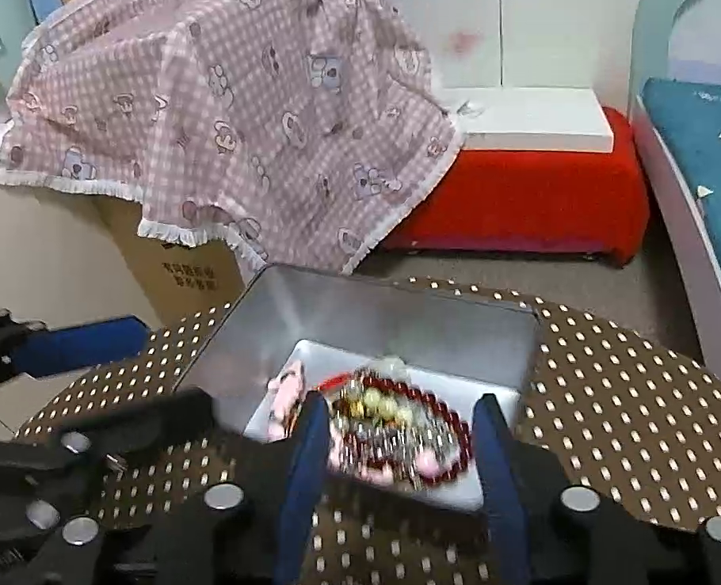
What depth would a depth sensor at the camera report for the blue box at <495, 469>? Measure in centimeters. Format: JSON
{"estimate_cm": null}

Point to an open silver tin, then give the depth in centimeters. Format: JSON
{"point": [319, 314], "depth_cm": 26.9}

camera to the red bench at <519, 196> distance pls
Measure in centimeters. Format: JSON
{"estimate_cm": 112.6}

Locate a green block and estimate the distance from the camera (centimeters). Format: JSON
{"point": null, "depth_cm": null}

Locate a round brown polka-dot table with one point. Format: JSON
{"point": [676, 442]}

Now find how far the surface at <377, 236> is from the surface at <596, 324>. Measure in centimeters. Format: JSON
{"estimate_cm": 90.0}

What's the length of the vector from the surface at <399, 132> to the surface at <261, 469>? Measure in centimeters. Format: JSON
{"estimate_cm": 108.1}

